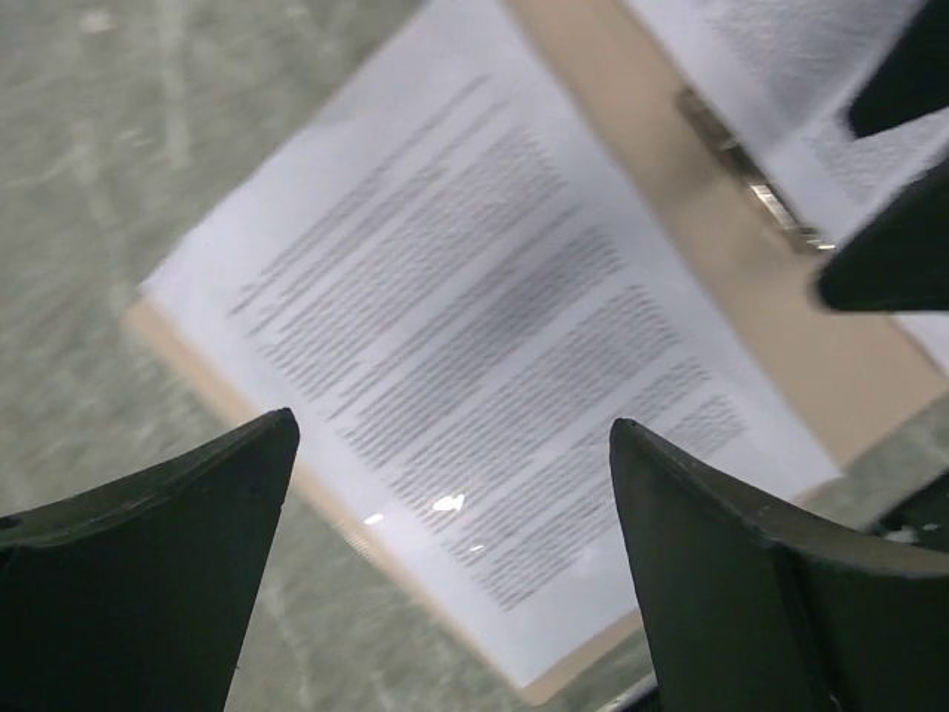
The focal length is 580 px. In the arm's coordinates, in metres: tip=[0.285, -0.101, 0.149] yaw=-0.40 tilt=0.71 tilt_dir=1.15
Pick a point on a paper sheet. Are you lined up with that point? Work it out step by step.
Paper sheet: at (442, 278)
Spot straight below the gripper: (457, 347)
Error right in the picture ≈ -0.008 m
Error up in the picture ≈ 0.034 m
Picture right, in the arm's axes = (cos(yaw), sin(yaw)) = (cos(-0.40), sin(-0.40)) = (0.921, -0.389)
Picture up, in the arm's axes = (-sin(yaw), cos(yaw)) = (0.389, 0.921)
Move = error right × picture right + error up × picture up = -0.008 × (0.921, -0.389) + 0.034 × (0.389, 0.921) = (0.006, 0.034) m
Target = tip + move = (0.285, -0.101) + (0.006, 0.034) = (0.291, -0.067) m
Distance to move = √(0.006² + 0.034²) = 0.035 m
Lined up (within 0.02 m)? 0.035 ≥ 0.02, so no
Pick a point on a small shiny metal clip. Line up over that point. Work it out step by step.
Small shiny metal clip: at (805, 241)
Spot straight below the gripper: (457, 347)
Error right in the picture ≈ 0.167 m
Error up in the picture ≈ 0.053 m
Picture right, in the arm's axes = (cos(yaw), sin(yaw)) = (cos(-0.40), sin(-0.40)) = (0.921, -0.389)
Picture up, in the arm's axes = (-sin(yaw), cos(yaw)) = (0.389, 0.921)
Move = error right × picture right + error up × picture up = 0.167 × (0.921, -0.389) + 0.053 × (0.389, 0.921) = (0.174, -0.016) m
Target = tip + move = (0.285, -0.101) + (0.174, -0.016) = (0.459, -0.117) m
Distance to move = √(0.174² + (-0.016)²) = 0.175 m
Lined up to begin with (within 0.02 m)? 0.175 ≥ 0.02, so no
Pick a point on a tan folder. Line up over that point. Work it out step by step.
Tan folder: at (851, 374)
Spot straight below the gripper: (457, 347)
Error right in the picture ≈ 0.200 m
Error up in the picture ≈ -0.013 m
Picture right, in the arm's axes = (cos(yaw), sin(yaw)) = (cos(-0.40), sin(-0.40)) = (0.921, -0.389)
Picture up, in the arm's axes = (-sin(yaw), cos(yaw)) = (0.389, 0.921)
Move = error right × picture right + error up × picture up = 0.200 × (0.921, -0.389) + (-0.013) × (0.389, 0.921) = (0.179, -0.090) m
Target = tip + move = (0.285, -0.101) + (0.179, -0.090) = (0.464, -0.191) m
Distance to move = √(0.179² + (-0.090)²) = 0.200 m
Lined up to begin with (within 0.02 m)? 0.200 ≥ 0.02, so no
